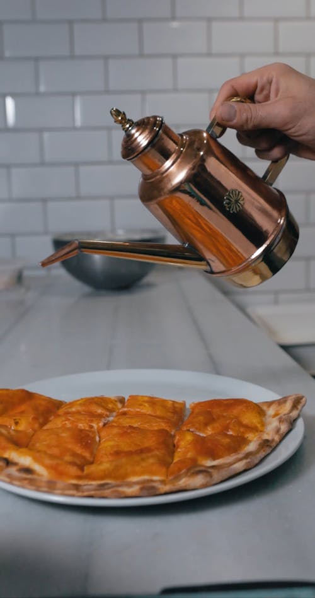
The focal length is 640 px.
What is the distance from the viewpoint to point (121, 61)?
1.98 meters

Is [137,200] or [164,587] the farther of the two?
[137,200]

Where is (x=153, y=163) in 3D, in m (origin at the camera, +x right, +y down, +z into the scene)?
(0.00, -0.15, 0.70)

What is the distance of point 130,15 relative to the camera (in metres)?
1.95

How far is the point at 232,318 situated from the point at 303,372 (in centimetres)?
41

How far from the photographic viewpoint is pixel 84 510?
506 millimetres

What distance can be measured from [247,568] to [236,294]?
68.5 inches

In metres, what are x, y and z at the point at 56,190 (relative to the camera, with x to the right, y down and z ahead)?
(-0.32, -0.35, 2.04)

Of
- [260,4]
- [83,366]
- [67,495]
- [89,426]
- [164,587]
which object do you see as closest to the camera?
[164,587]

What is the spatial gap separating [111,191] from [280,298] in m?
0.66

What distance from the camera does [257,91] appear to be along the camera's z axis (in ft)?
3.14

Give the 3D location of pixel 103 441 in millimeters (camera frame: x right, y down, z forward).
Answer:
(-49, 129, 575)

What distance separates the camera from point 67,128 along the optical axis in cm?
201

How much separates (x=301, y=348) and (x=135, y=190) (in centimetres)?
88

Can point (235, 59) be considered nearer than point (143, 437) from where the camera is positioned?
No

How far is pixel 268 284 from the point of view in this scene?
6.93 ft

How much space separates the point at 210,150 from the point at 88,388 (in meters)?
0.33

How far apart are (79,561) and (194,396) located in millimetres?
359

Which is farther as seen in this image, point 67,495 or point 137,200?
point 137,200

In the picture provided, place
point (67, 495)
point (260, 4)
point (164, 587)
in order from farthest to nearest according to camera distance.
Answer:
point (260, 4), point (67, 495), point (164, 587)

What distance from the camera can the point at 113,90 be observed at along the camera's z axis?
200 centimetres

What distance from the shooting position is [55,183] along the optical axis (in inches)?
80.2

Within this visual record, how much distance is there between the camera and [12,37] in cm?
195
